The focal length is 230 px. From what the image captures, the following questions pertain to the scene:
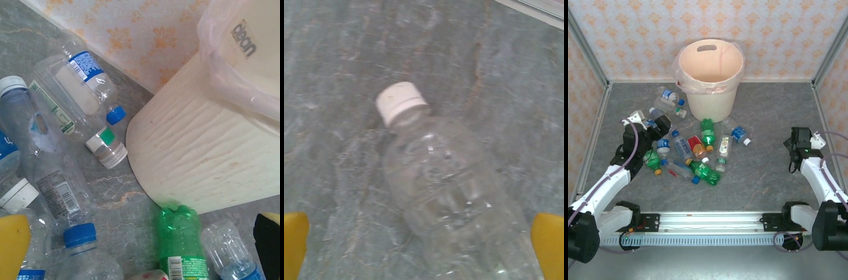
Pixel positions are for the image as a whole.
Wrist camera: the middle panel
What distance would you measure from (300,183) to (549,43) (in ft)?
0.78

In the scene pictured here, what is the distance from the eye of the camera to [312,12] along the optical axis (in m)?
0.23

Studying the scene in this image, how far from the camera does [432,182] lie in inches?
4.87

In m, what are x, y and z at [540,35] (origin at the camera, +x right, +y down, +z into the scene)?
(0.094, -0.084, 0.184)

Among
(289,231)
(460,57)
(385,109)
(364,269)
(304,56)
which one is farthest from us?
(304,56)

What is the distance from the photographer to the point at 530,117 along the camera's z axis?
17.3 centimetres

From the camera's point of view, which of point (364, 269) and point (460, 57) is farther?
point (460, 57)

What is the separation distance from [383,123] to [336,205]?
0.08m

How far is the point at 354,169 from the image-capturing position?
0.615 feet

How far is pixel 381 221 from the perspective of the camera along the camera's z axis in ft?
0.58

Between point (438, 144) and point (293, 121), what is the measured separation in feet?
0.50

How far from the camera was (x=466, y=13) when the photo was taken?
19.9 cm

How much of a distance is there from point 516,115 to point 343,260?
17.4 centimetres

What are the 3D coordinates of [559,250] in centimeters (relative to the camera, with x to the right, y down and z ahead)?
(4.6, 3.8, 7.8)

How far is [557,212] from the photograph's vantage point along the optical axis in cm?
15.8

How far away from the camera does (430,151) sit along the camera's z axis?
0.418ft

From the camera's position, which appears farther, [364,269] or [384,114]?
[364,269]

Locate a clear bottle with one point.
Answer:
(446, 186)
